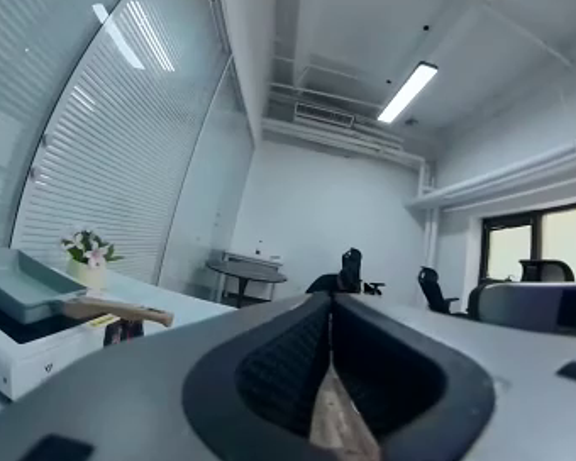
### dist the spot at (297, 133) to the spot at (451, 278)?
A) 5.5 feet
B) 10.7 feet
B) 10.7 feet

### What's the distance to the spot at (297, 133) from the camera position?
A) 58.0 feet
B) 26.9 feet
C) 5.7 feet
D) 12.4 feet
D) 12.4 feet

### What's the range from the camera to the spot at (451, 278)?
A) 20.6 feet
B) 38.1 feet
C) 11.1 feet
D) 6.0 feet
C) 11.1 feet

